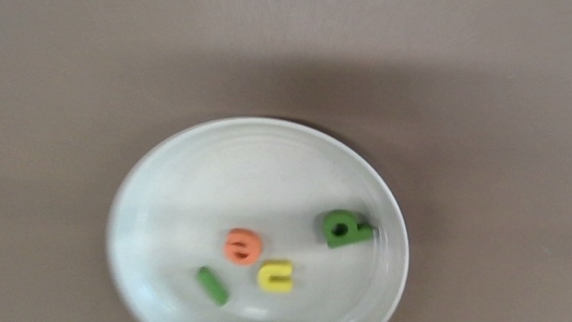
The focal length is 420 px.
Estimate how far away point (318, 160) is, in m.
0.274
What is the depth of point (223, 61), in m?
0.258
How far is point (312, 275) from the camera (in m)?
0.308
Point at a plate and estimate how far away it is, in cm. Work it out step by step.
Position in the image: (268, 176)
Edge pixels: (107, 247), (407, 247)
Span in the image = 407 - 107 = 300 px
True span ≈ 20.0 cm
Distance = focal length * true span / span in the image = 420 * 20.0 / 300 = 28.0 cm
